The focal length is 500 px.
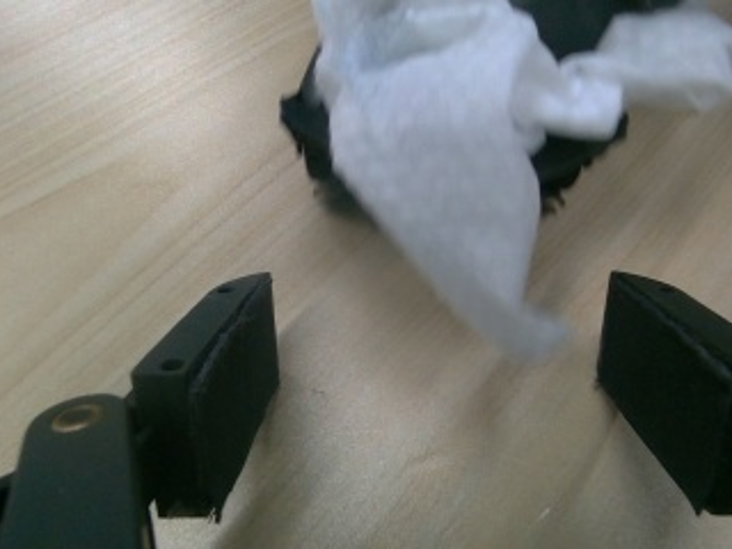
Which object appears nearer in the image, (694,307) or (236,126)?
(694,307)

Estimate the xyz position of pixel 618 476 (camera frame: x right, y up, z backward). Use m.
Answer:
(0.049, -0.039, -0.093)

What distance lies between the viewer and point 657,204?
125 mm

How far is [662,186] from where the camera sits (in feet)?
0.42

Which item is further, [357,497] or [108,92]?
[108,92]

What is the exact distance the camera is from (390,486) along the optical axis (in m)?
0.09

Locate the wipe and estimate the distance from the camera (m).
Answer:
[456,172], 0.078 m

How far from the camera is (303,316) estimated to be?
0.11 meters

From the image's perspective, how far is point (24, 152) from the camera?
5.58 inches

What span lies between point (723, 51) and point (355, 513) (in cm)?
10.5

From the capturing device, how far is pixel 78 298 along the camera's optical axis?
11.8 cm

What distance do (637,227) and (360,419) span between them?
84mm

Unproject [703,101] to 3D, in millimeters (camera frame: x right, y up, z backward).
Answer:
(59, 30, -84)

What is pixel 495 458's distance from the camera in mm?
96

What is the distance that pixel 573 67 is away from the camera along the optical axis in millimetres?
80

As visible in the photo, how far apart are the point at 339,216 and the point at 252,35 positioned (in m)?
0.08

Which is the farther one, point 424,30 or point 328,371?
point 328,371

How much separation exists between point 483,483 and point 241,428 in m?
0.05
